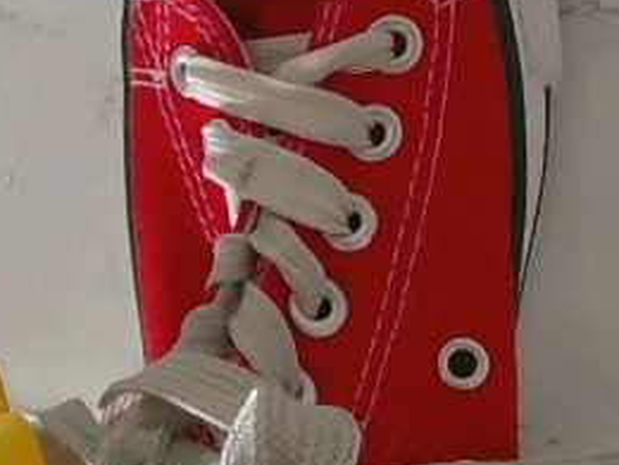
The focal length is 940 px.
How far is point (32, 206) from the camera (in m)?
0.244
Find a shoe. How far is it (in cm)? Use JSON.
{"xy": [341, 53], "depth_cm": 15.9}
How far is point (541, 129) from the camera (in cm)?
16.7
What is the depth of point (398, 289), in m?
0.153
